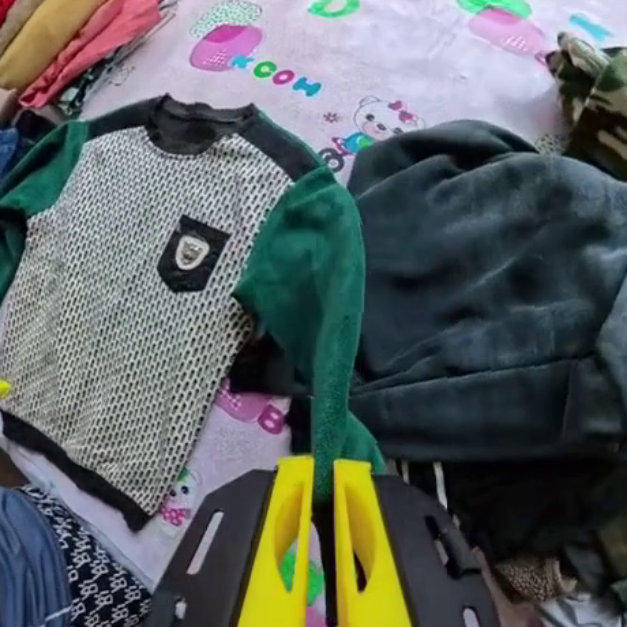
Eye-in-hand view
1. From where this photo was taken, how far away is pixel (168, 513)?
In camera coordinates, pixel (168, 513) has a depth of 67.2 centimeters.
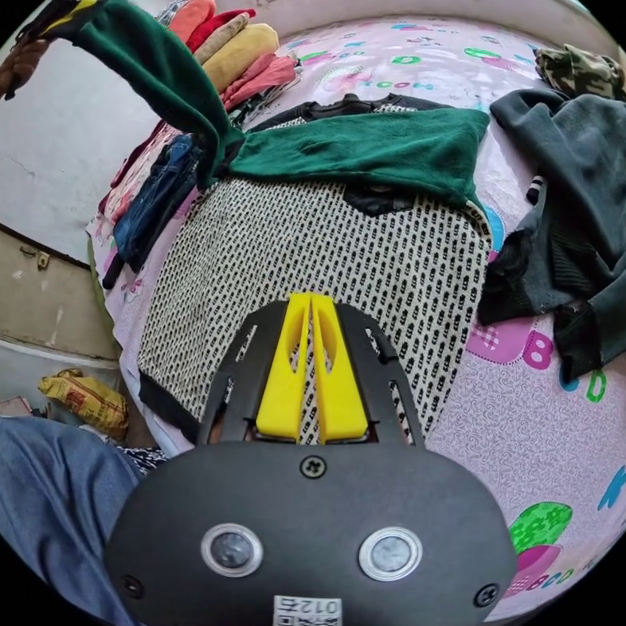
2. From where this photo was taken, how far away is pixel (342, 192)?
In camera coordinates, pixel (342, 192) has a depth of 35.6 centimeters.
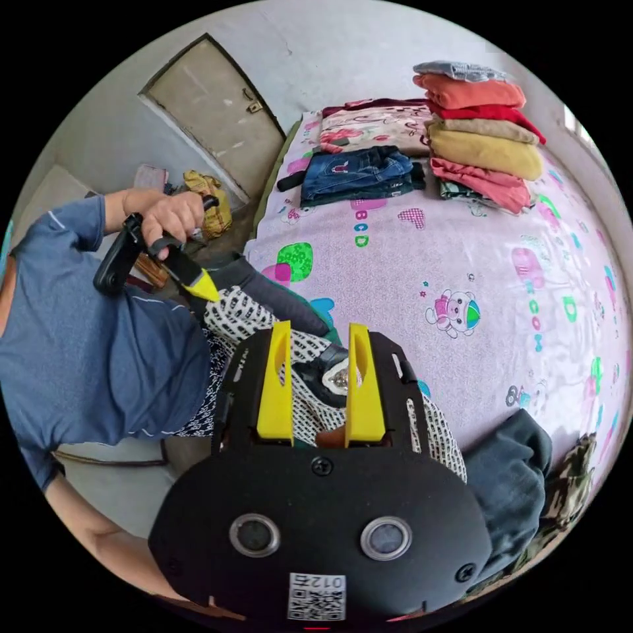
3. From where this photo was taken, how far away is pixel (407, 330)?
In camera coordinates, pixel (407, 330) has a depth of 47.1 centimeters.
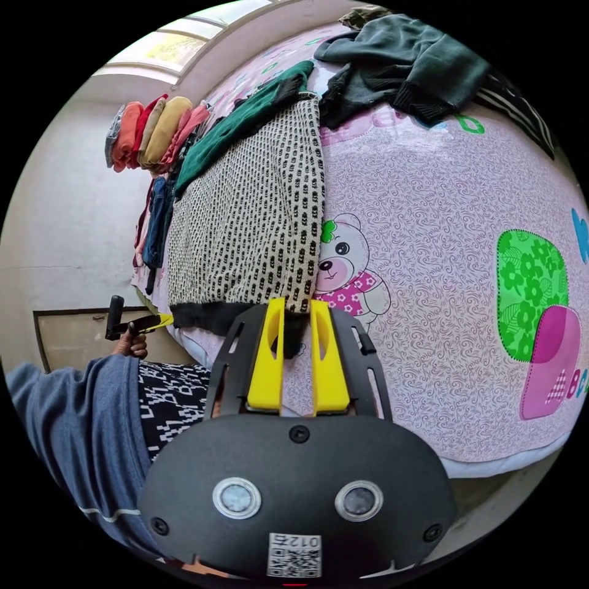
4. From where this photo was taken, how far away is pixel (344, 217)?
In camera coordinates, pixel (344, 217) has a depth of 22.0 centimeters.
